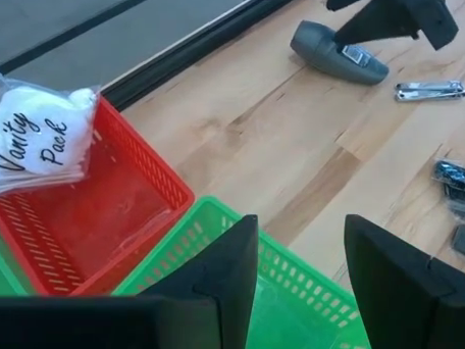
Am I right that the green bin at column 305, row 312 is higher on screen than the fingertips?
no

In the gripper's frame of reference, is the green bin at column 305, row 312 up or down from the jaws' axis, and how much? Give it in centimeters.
13.2 cm down

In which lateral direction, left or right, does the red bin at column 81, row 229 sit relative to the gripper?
left

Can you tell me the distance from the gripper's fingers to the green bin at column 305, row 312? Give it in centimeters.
~16.7 cm

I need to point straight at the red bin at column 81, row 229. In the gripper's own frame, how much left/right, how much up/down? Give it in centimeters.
17.8 cm left / 8.9 cm down

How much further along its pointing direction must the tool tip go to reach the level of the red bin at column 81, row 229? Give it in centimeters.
~15.0 cm

